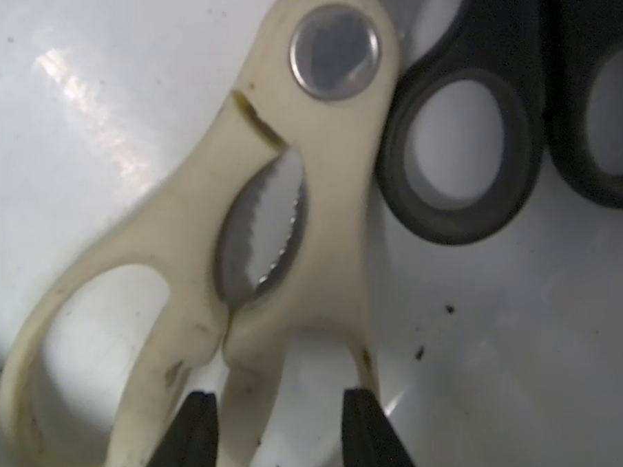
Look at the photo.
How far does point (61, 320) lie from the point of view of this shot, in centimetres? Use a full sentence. The range from the camera to point (61, 320) is 9.9 cm.
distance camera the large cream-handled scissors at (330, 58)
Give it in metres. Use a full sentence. The large cream-handled scissors at (330, 58) is at a depth of 0.083 m.
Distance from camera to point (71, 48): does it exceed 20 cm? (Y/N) N
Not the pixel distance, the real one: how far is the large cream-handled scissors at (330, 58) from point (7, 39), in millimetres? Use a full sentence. The large cream-handled scissors at (330, 58) and point (7, 39) are 65 mm apart.
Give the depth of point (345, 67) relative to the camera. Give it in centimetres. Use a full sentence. Point (345, 67) lies at roughly 8.3 cm from the camera.
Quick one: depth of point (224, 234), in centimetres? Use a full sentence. Point (224, 234) lies at roughly 9.5 cm from the camera.
